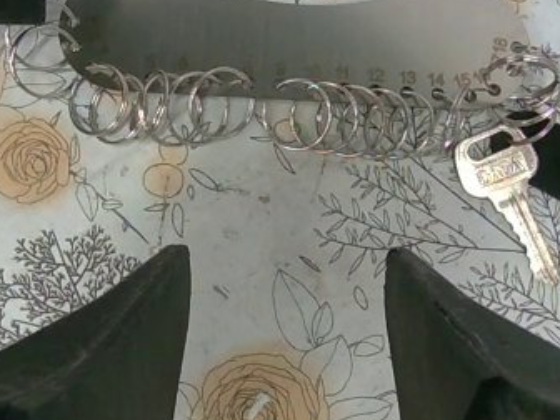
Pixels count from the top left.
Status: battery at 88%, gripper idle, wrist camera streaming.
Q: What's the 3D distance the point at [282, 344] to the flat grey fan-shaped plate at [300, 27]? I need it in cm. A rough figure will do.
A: 10 cm
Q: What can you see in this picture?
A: A grey metal plate with numbered holes and many silver rings lies on a floral-patterned surface, with a key at the right and two dark gripper fingers at the bottom.
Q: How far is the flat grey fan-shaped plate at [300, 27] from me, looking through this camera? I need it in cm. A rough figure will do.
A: 21 cm
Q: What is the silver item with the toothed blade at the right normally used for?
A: It is a key, used for opening and closing a lock.
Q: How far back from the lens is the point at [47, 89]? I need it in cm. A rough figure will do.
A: 21 cm
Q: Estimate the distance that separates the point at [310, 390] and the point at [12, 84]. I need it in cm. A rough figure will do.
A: 13 cm
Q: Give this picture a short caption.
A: Key and rings on a metal plate
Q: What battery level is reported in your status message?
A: 88%
